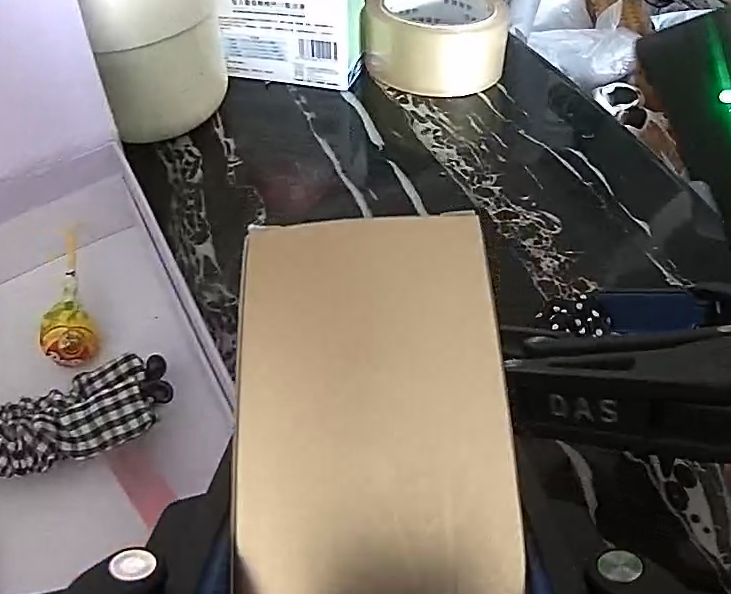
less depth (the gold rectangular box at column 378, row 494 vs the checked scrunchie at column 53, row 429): gold rectangular box
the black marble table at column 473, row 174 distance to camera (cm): 34.5
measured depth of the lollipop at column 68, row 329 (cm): 24.1
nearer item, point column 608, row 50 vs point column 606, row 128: point column 606, row 128
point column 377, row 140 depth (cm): 36.6
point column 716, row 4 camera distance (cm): 147.8
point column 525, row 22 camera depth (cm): 51.0
